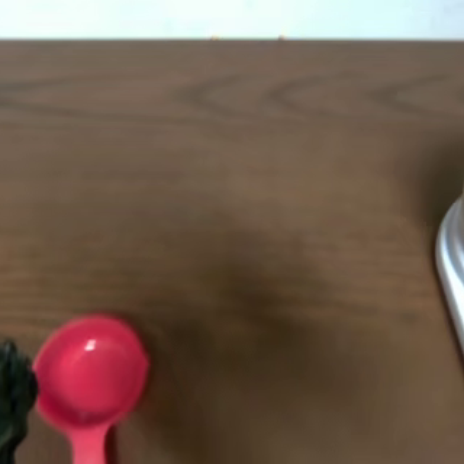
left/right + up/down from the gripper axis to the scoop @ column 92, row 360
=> 4.2 in to the left; 5.6 in down
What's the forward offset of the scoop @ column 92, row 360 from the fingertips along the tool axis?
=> Approximately 6.0 in
